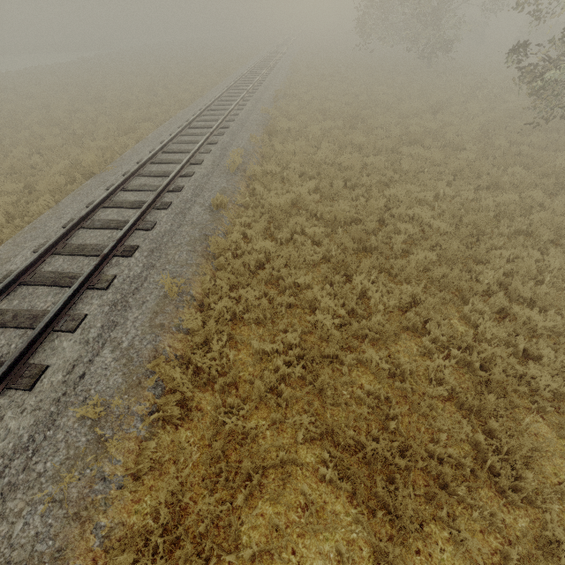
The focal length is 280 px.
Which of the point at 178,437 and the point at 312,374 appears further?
the point at 312,374

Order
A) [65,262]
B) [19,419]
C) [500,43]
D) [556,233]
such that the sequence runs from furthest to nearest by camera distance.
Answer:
[500,43], [556,233], [65,262], [19,419]

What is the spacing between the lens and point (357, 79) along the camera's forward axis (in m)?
22.4

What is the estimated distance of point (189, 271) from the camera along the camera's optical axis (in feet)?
21.4

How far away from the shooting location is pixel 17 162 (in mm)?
11242

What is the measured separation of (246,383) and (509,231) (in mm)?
8124

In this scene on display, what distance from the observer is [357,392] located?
15.5ft

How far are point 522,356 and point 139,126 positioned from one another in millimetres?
18485

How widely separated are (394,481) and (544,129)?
16.6 meters

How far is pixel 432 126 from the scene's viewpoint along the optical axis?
13.7 m

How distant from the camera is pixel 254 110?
16.3 meters

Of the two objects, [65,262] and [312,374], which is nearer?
[312,374]

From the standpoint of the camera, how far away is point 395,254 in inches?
291

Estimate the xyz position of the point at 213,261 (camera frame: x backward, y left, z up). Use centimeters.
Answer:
(-706, 173, 52)

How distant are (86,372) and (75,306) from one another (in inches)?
61.2

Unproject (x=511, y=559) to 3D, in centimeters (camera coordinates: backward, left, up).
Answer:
(-328, -266, -322)

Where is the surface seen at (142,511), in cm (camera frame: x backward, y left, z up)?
(-376, 186, -305)

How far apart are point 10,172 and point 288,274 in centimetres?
1298

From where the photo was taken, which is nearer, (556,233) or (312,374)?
(312,374)

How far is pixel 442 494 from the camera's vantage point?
3.49 m

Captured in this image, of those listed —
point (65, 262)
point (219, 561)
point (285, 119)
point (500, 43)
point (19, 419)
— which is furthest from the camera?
point (500, 43)
